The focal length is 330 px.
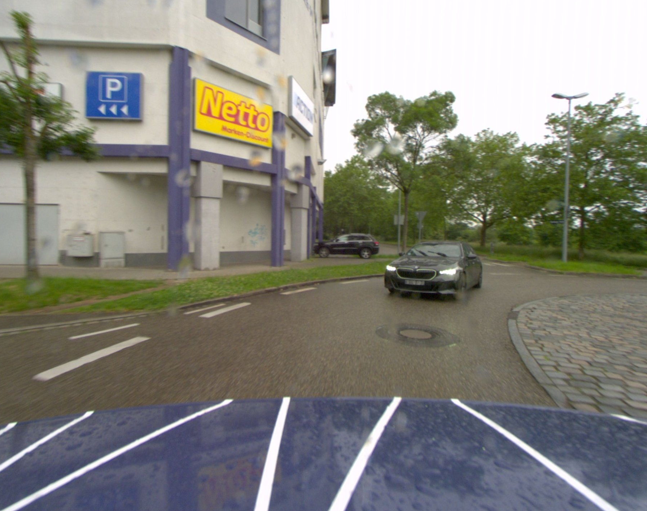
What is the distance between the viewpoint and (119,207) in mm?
11386

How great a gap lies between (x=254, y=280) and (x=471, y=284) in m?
6.24

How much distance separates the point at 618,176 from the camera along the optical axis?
90.4 feet

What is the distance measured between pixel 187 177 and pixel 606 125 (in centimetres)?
2850

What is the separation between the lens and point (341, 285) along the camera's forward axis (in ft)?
35.8

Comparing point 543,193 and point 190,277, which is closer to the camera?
point 190,277

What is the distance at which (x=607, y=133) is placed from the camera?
84.6ft

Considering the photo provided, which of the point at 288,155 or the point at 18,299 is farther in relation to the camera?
the point at 288,155

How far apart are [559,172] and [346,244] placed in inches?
816

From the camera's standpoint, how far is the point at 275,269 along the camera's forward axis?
46.9ft

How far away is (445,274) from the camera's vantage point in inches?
348

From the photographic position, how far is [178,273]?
1111 cm

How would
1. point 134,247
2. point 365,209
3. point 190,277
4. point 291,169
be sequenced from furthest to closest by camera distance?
1. point 365,209
2. point 291,169
3. point 134,247
4. point 190,277

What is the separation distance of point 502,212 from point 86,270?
124 feet

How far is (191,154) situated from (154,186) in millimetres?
2445

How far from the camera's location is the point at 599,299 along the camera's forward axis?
10.1 m

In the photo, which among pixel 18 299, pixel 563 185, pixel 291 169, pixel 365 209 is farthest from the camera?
pixel 365 209

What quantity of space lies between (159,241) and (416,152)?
12633 mm

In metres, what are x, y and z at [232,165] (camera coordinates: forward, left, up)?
(12.37, 3.66, 3.54)

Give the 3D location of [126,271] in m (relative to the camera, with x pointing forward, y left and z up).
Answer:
(10.60, 6.84, -0.57)

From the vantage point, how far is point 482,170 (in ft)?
122

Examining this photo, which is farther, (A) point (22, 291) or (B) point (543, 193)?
(B) point (543, 193)

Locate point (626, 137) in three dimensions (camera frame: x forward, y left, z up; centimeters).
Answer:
(2397, -1992, 795)
